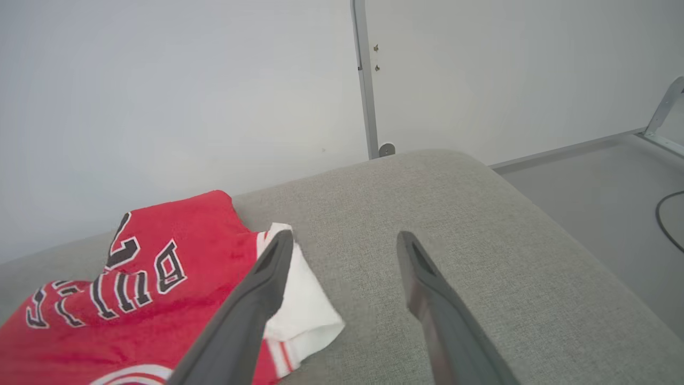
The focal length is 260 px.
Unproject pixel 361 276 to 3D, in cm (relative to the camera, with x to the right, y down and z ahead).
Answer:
(2.1, 8.3, 26.1)

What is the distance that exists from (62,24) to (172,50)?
14.9 cm

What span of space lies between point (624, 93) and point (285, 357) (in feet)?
3.328

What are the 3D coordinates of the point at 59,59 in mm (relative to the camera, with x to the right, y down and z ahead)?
(-427, -203, 374)

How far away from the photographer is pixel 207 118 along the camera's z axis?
1.558 ft

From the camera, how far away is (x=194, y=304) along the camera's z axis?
0.257 m

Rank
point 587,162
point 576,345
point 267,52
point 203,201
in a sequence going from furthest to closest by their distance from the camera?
point 587,162 > point 267,52 > point 203,201 > point 576,345

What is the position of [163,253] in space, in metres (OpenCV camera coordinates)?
(-0.192, 0.066, 0.283)

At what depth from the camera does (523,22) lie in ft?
1.711

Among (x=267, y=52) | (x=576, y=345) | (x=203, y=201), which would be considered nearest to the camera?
(x=576, y=345)

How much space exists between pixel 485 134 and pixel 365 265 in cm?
57.4

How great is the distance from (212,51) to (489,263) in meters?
0.484

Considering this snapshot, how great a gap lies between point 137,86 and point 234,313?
0.511m

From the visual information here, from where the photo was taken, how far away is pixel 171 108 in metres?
0.452

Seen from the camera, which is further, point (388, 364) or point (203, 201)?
point (203, 201)

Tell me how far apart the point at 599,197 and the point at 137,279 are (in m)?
0.950

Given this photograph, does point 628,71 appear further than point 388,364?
Yes

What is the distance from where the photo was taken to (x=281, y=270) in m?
0.087

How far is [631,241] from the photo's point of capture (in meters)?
0.539

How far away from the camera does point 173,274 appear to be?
269 millimetres

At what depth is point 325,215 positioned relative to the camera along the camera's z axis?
1.100 feet

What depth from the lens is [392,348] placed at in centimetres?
21.1

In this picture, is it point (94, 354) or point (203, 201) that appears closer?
point (94, 354)
